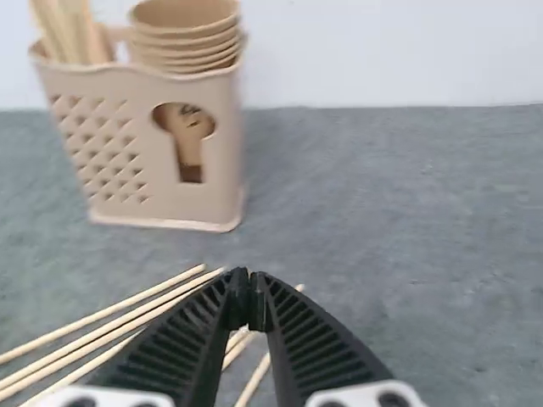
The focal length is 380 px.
Of the two, pixel <339, 28> and pixel <512, 351>, which one is farther back?
Answer:
pixel <339, 28>
Tell me the distance from the viewpoint to pixel <400, 250>. Use centimetres. Just the number.
Answer:
33.0
Judging from the image, how far is pixel <383, 309> from pixel <512, 351>? Use centimetres. Just the number.
Answer:
9.0
Less than 98 cm from the camera: is that where pixel <281, 126> is? Yes or no?
Answer:
yes
does pixel <29, 131> exceed 60 cm in distance from the camera
Yes or no?
Answer:
no
